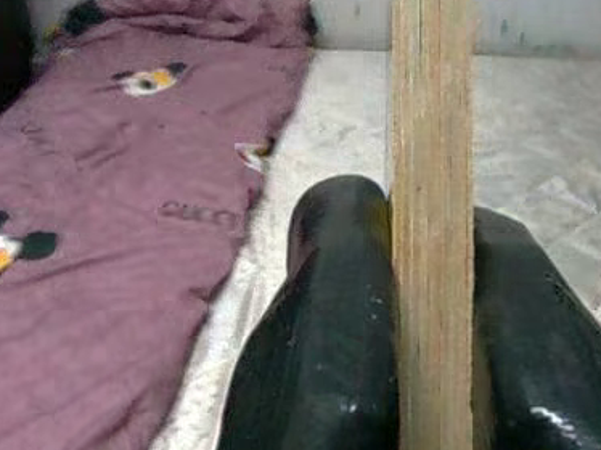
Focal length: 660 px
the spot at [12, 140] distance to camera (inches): 37
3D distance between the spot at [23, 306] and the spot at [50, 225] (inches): 5
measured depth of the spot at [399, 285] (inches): 3
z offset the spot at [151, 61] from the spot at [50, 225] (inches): 15
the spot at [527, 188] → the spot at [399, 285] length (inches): 33
